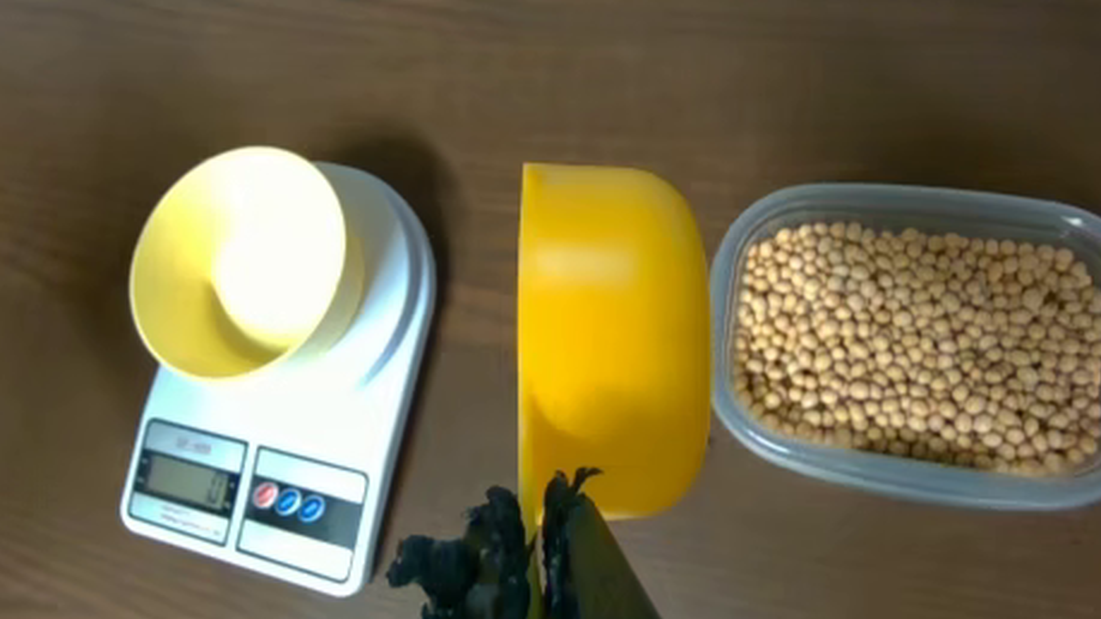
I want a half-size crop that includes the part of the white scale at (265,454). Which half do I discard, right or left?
right
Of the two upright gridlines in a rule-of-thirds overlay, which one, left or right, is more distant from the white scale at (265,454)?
right
